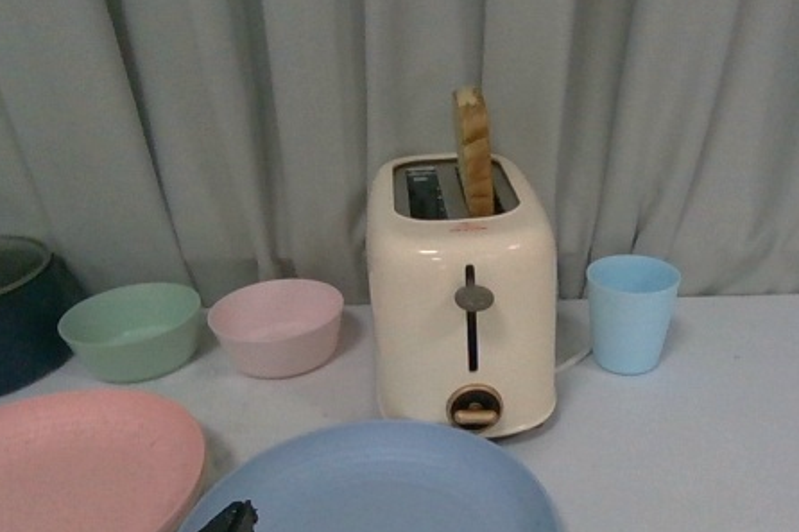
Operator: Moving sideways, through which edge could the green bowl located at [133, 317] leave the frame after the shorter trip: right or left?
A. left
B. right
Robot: A
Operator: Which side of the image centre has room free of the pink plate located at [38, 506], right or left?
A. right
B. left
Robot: A
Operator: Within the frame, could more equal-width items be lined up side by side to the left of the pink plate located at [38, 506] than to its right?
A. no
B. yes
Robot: A
